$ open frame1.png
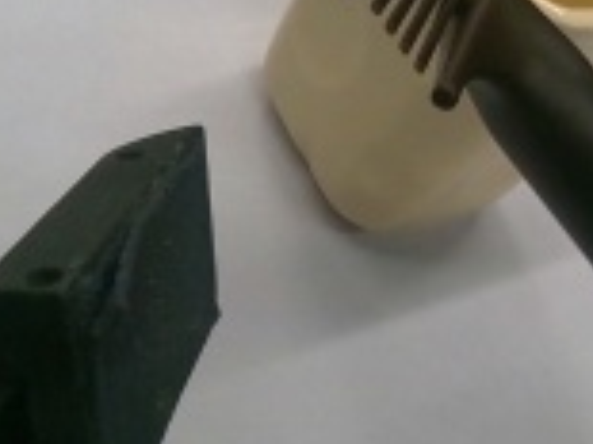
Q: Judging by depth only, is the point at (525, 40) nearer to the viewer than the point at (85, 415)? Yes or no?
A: no
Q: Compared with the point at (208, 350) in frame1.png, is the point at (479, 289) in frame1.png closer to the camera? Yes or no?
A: no
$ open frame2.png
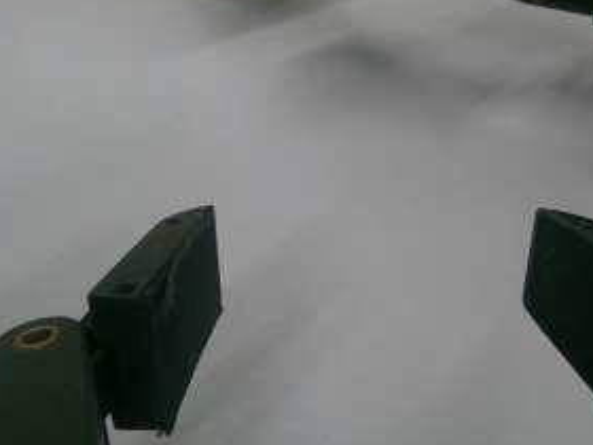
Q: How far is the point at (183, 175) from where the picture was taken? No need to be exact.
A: about 184 mm
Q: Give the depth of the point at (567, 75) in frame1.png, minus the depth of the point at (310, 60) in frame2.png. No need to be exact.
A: -133 mm
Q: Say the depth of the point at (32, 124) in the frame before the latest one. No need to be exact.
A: about 256 mm
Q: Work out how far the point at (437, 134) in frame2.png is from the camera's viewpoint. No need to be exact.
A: about 245 mm
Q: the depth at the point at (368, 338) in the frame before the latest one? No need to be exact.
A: about 262 mm
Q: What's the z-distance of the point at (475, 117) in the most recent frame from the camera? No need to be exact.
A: about 264 mm
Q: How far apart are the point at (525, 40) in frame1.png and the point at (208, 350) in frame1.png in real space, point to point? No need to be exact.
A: about 149 mm
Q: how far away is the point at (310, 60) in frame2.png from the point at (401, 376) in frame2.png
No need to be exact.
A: about 170 mm
